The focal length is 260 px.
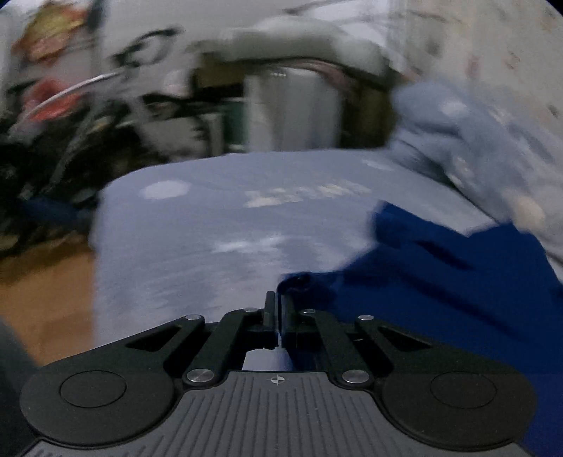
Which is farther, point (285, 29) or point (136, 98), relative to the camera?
point (136, 98)

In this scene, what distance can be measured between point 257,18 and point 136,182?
1.448 metres

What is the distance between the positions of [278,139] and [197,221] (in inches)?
31.51

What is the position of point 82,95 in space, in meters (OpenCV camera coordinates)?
(-0.968, -0.699, 0.860)

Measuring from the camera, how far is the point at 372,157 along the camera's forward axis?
714 millimetres

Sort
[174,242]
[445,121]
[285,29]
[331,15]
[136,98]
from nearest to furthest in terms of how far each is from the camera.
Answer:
1. [174,242]
2. [445,121]
3. [285,29]
4. [136,98]
5. [331,15]

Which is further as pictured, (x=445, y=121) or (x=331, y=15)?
(x=331, y=15)

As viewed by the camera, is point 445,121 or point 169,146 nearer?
point 445,121

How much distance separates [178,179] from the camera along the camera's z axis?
498mm

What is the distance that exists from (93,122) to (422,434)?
1.442 meters

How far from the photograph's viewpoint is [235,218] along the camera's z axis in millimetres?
378

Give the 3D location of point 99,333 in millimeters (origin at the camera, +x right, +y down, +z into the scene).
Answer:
(-176, 91, 198)

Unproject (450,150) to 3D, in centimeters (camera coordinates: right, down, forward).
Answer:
(46.5, -24.4, 58.4)

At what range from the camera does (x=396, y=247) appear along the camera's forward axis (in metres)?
0.324

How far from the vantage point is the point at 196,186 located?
470mm

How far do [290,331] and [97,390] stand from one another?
0.067m

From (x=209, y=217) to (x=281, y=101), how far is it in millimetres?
820

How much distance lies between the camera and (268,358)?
194 millimetres

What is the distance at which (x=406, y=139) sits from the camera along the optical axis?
75.5 cm

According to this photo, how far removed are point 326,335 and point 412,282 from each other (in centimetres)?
23.8

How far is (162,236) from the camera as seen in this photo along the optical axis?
33.4cm

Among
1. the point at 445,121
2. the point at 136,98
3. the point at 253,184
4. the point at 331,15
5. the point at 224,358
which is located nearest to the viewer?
the point at 224,358

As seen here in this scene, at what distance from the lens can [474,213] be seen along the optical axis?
0.454m
